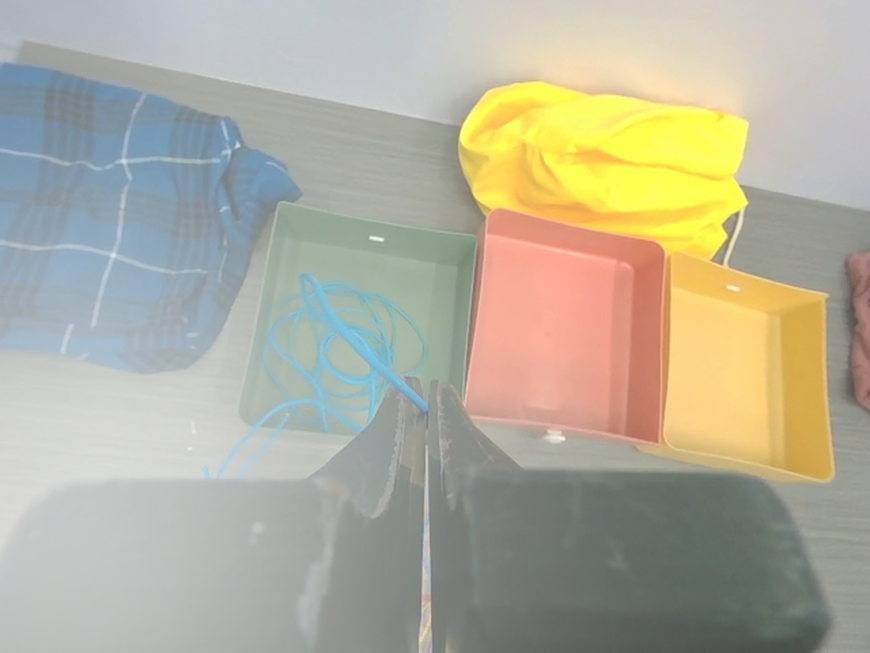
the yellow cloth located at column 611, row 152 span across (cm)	13
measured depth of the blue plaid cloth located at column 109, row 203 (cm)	47
